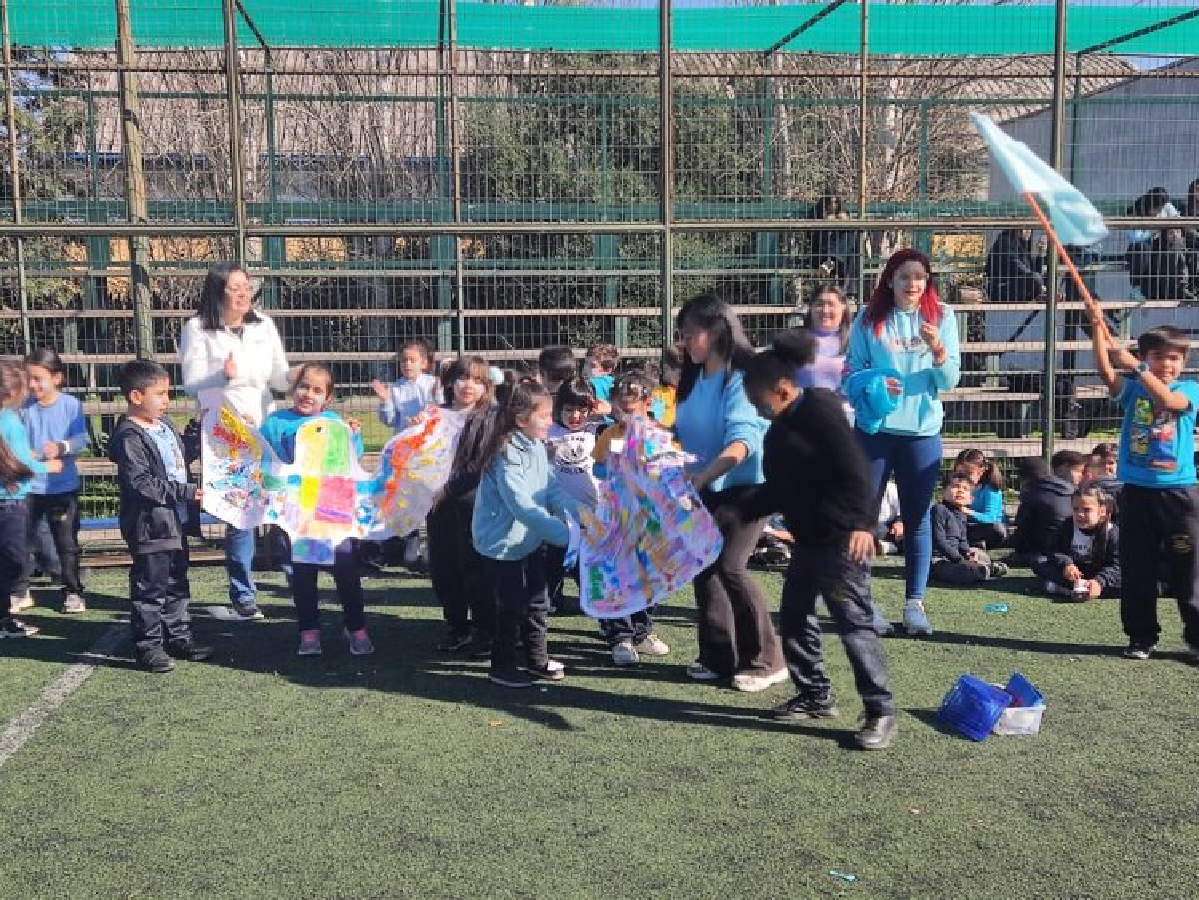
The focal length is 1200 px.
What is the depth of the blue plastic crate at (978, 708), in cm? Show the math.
Opposite edges: (986, 681), (959, 736)
Real size ≈ 25.8 cm
Size in pixels = √((986 − 959)² + (736 − 681)²) = 61 px
Distance = focal length × real size / size in pixels = 1200 × 25.8 / 61 = 507.5 cm
